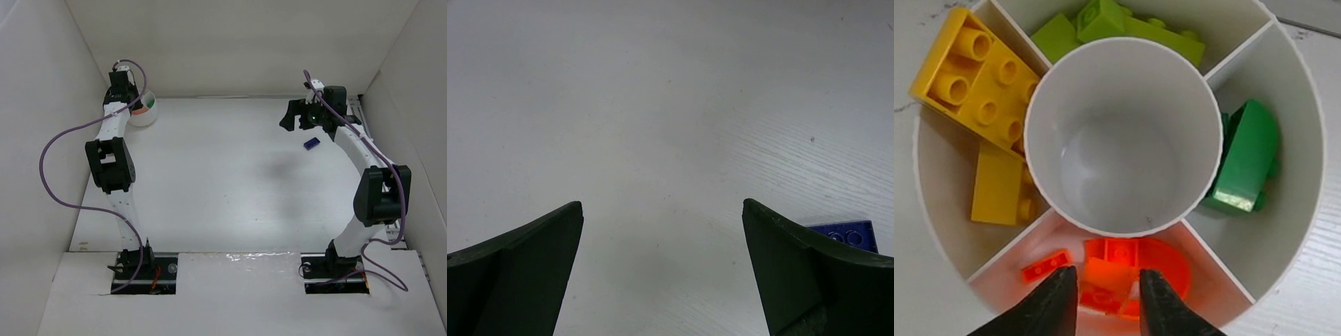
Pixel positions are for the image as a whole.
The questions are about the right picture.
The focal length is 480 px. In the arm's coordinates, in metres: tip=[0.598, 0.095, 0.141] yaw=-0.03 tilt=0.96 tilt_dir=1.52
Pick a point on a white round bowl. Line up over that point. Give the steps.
White round bowl: pixel (1305, 82)
Where the gripper would land: (1104, 271)
Gap right in the image ≈ 0.074 m
Gap up in the image ≈ 0.069 m
Image right, in the arm's axes = (cos(yaw), sin(yaw)) = (cos(-0.03), sin(-0.03)) = (1.000, -0.030)
Image up, in the arm's axes = (-sin(yaw), cos(yaw)) = (0.030, 1.000)
Move = gap right * image right + gap up * image up = 0.074 * (1.000, -0.030) + 0.069 * (0.030, 1.000) = (0.076, 0.067) m
New position = tip + move = (0.598, 0.095) + (0.076, 0.067) = (0.674, 0.162) m
Distance to move = sqrt(0.076^2 + 0.067^2) = 0.101 m
Lined up already (within 0.02 m)? 0.101 >= 0.02, so no
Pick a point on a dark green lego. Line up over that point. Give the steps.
Dark green lego: pixel (1247, 156)
Where the gripper would land: (1104, 271)
Gap right in the image ≈ 0.063 m
Gap up in the image ≈ 0.050 m
Image right, in the arm's axes = (cos(yaw), sin(yaw)) = (cos(-0.03), sin(-0.03)) = (1.000, -0.030)
Image up, in the arm's axes = (-sin(yaw), cos(yaw)) = (0.030, 1.000)
Move = gap right * image right + gap up * image up = 0.063 * (1.000, -0.030) + 0.050 * (0.030, 1.000) = (0.065, 0.048) m
New position = tip + move = (0.598, 0.095) + (0.065, 0.048) = (0.663, 0.143) m
Distance to move = sqrt(0.065^2 + 0.048^2) = 0.081 m
Lined up already (within 0.02 m)? 0.081 >= 0.02, so no
